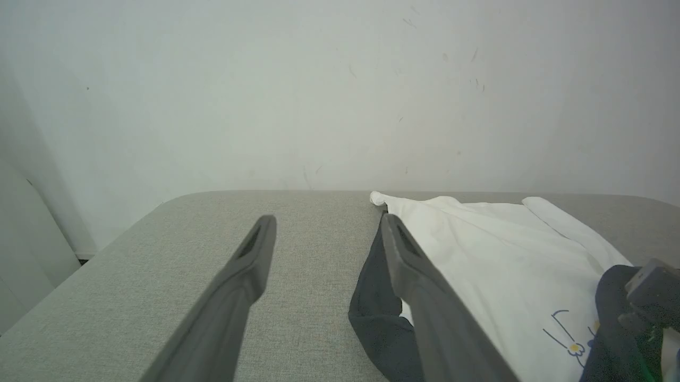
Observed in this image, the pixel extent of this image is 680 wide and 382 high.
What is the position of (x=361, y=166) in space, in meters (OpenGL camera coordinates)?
(0.061, 0.049, -0.678)

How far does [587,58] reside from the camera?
544mm

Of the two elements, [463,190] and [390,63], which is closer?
[390,63]

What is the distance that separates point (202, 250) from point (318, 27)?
48.2 cm

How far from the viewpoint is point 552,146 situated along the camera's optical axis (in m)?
0.635

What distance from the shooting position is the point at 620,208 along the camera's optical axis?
0.437 metres

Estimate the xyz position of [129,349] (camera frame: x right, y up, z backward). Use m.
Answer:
(-0.196, -0.155, -0.238)

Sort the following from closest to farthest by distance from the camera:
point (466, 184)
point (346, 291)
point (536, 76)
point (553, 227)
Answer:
point (346, 291) → point (553, 227) → point (536, 76) → point (466, 184)

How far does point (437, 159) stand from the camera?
66.2 centimetres

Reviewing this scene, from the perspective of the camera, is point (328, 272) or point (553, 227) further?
point (553, 227)

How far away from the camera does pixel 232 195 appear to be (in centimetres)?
53.4

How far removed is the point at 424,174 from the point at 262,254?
2.133 feet

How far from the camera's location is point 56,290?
1.028 feet

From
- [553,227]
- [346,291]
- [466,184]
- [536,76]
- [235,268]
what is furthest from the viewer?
[466,184]

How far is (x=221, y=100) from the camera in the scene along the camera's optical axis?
616 millimetres

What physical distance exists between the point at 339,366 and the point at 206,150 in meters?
0.620

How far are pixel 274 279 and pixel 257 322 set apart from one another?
5.2 cm

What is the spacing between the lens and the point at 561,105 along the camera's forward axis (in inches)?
23.29

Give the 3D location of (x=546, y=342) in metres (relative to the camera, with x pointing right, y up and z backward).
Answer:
(0.186, -0.140, -0.223)

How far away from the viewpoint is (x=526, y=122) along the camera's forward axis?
0.613m

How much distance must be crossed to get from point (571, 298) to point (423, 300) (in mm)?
303

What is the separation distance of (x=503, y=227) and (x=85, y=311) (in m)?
0.527

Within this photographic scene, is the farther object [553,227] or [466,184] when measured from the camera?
[466,184]
